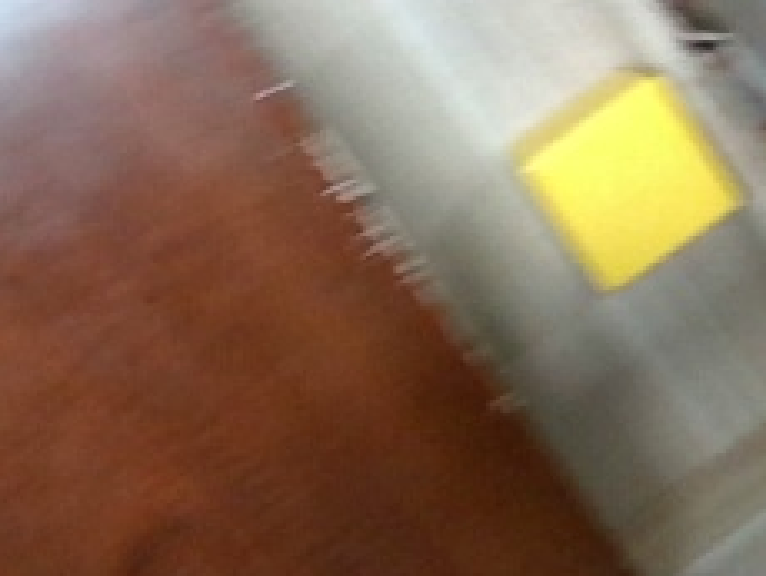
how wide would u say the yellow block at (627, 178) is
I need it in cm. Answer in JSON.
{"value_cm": 5.1}
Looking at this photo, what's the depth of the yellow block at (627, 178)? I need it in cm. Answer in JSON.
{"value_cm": 38.9}
